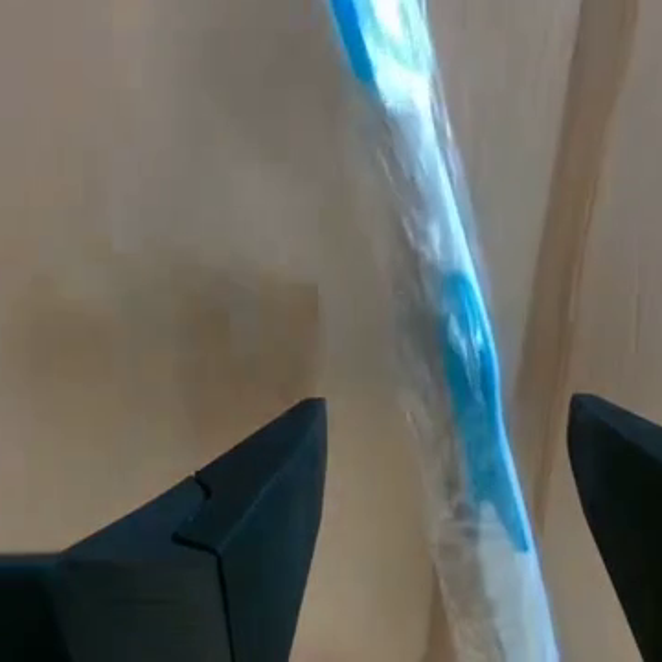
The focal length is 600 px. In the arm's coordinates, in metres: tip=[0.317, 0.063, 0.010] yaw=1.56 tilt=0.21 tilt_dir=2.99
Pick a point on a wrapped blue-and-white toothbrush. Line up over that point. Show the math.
Wrapped blue-and-white toothbrush: at (434, 350)
Where the gripper would land: (448, 394)
Error right in the picture ≈ -0.003 m
Error up in the picture ≈ 0.010 m
Picture right, in the arm's axes = (cos(yaw), sin(yaw)) = (cos(1.56), sin(1.56)) = (0.011, 1.000)
Picture up, in the arm's axes = (-sin(yaw), cos(yaw)) = (-1.000, 0.011)
Move = error right × picture right + error up × picture up = -0.003 × (0.011, 1.000) + 0.010 × (-1.000, 0.011) = (-0.010, -0.003) m
Goal = tip + move = (0.317, 0.063) + (-0.010, -0.003) = (0.307, 0.060) m
Distance to move = √((-0.010)² + (-0.003)²) = 0.010 m
Lined up already (within 0.02 m)? 0.010 < 0.02, so yes
